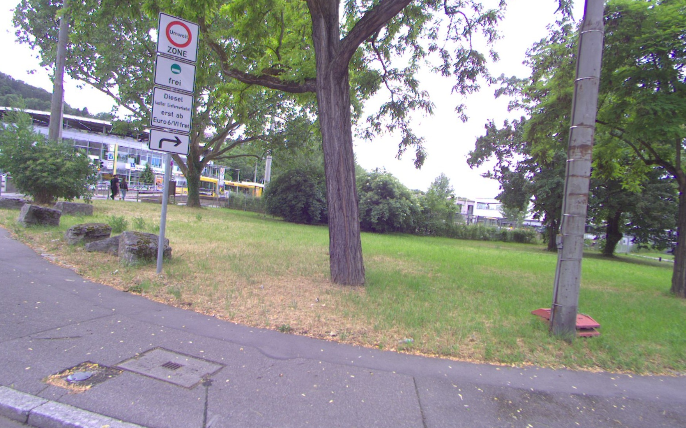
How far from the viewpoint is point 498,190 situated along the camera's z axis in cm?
2761

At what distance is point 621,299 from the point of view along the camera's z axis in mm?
7862

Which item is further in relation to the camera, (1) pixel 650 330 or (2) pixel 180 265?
(2) pixel 180 265

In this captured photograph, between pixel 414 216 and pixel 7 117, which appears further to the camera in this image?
pixel 7 117

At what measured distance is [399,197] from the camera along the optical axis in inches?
933

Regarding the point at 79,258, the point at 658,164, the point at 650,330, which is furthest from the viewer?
the point at 658,164

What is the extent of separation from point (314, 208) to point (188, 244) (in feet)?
52.7

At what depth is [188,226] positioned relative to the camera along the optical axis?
43.7 ft

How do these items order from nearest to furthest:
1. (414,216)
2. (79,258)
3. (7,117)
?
(79,258), (414,216), (7,117)

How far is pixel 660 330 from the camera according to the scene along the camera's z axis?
5.58 m

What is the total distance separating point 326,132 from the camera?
6453 millimetres

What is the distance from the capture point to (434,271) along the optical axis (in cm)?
966

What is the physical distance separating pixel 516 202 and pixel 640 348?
22947mm

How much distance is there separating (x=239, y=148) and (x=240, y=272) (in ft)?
67.3

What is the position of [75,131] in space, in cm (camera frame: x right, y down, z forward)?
(-5262, -1565, 7578)

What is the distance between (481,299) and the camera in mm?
6778

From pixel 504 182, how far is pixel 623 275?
15569mm

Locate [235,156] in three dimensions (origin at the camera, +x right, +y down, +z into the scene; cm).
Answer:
(-737, -379, 2647)

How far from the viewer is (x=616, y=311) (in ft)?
21.6

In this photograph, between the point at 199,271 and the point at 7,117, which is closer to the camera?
the point at 199,271

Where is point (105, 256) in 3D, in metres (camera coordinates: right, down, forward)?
(-4.48, 0.78, 7.19)

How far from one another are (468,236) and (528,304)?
2497cm

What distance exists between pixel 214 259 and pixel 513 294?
6.05m
